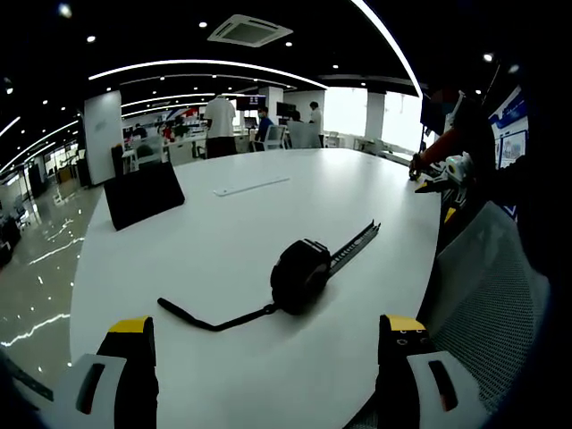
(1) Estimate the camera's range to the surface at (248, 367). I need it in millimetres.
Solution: 169 mm
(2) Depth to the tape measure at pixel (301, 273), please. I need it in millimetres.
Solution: 213 mm
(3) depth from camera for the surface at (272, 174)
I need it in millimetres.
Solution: 783 mm
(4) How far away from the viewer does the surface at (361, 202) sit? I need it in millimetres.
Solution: 574 mm
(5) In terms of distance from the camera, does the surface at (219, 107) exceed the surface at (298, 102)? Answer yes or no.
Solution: no
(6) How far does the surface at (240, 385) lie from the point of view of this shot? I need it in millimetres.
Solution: 148 mm
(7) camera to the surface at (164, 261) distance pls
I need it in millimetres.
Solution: 306 mm
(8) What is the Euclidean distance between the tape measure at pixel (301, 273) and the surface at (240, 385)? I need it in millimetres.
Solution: 149 mm
